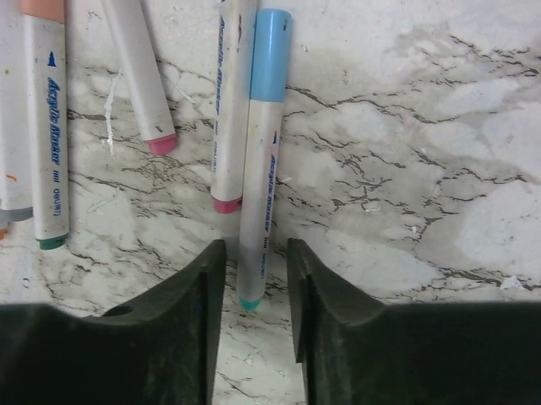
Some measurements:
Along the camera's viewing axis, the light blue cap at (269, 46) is 4.5 in out.
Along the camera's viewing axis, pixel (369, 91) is 5.0 in out.
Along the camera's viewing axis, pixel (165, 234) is 6.0 in out.
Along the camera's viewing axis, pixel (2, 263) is 6.3 in out.
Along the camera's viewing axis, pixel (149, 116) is 4.8 in out.
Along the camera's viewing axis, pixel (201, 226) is 5.9 in out.
